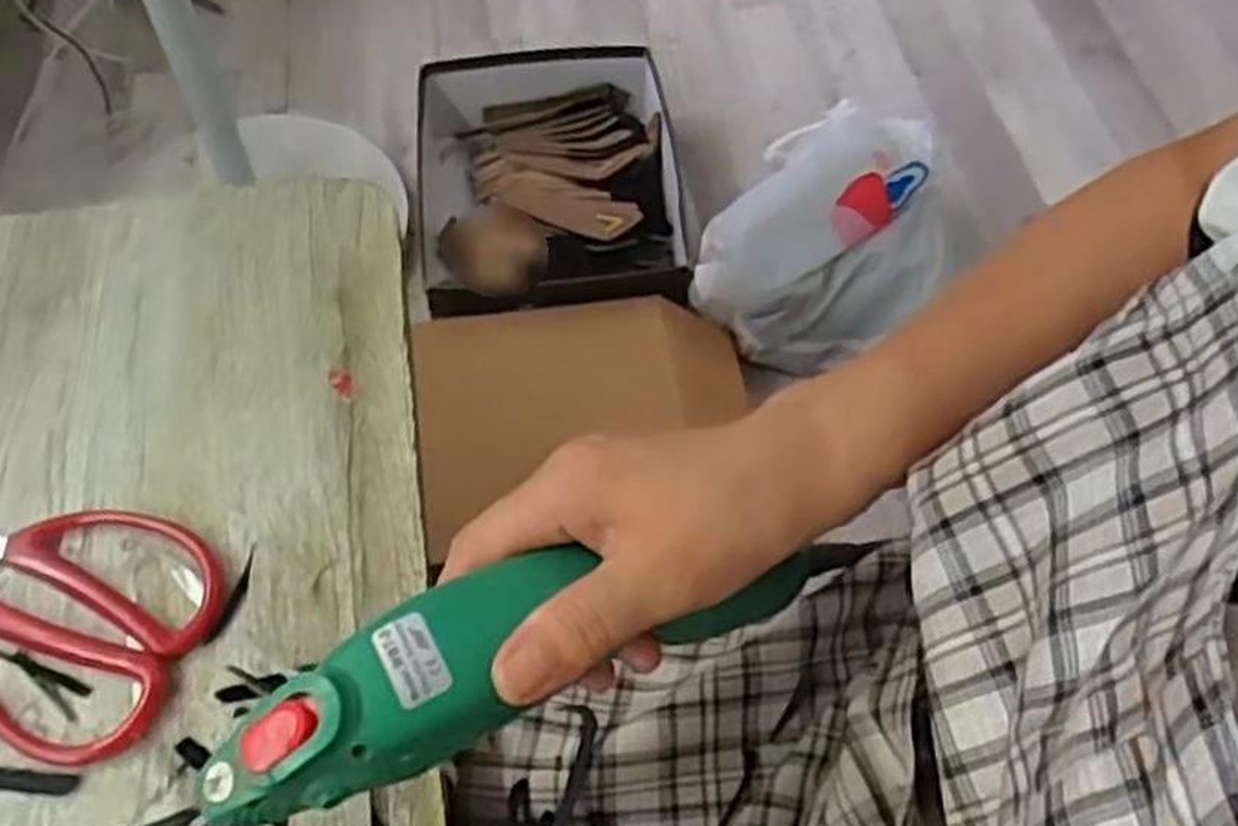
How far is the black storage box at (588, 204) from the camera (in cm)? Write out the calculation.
Edge pixels: (415, 182), (681, 182)
True size ≈ 29.2 cm
Size in pixels = 681 - 415 = 266 px
Focal length ≈ 1070 px
Distance from the camera = focal length · true size / size in pixels = 1070 · 29.2 / 266 = 117.5 cm
